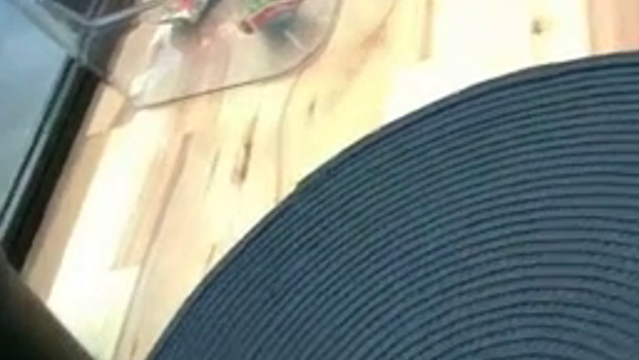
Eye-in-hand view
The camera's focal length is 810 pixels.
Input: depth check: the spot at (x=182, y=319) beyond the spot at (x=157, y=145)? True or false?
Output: False.
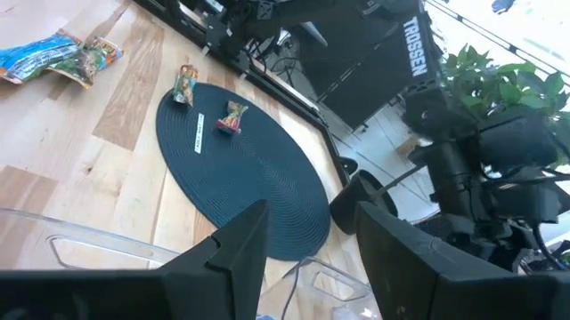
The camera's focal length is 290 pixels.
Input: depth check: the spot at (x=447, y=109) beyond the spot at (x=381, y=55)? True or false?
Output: False.
